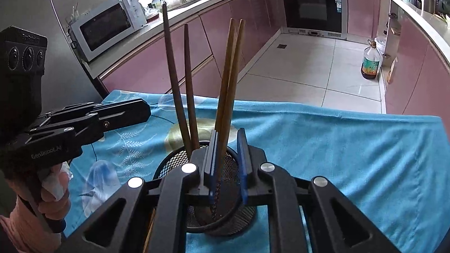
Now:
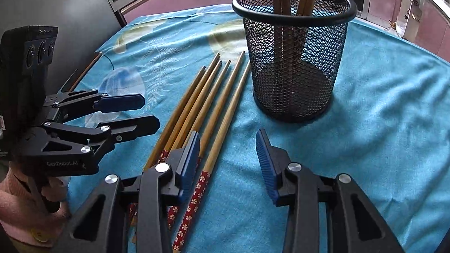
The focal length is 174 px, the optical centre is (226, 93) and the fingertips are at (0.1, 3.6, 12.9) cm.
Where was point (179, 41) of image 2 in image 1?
[144, 143]
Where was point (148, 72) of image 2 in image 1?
[122, 174]
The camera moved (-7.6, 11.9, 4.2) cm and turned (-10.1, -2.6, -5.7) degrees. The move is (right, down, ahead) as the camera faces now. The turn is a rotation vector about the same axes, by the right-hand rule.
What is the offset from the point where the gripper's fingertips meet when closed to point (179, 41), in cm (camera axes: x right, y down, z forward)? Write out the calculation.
Same point in image 1: (144, 143)
Lens distortion: too large to triangulate
Depth: about 28.7 cm
Right of the camera: about -8.1 cm
Down from the camera: about -9.1 cm
Offset = (right, down, depth) - fingertips = (-8.1, -9.1, 28.7) - (0.1, 3.6, 12.9) = (-8.2, -12.7, 15.8) cm
Is that point where the fingertips would close? no
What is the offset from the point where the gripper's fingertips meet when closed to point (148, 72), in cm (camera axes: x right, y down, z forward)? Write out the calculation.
Same point in image 1: (122, 174)
Lens distortion: too large to triangulate
Depth: about 25.0 cm
Right of the camera: about -12.2 cm
Down from the camera: about -3.2 cm
Offset = (right, down, depth) - fingertips = (-12.2, -3.2, 25.0) - (0.1, 3.6, 12.9) = (-12.3, -6.8, 12.1) cm
Is that point where the fingertips would close? no
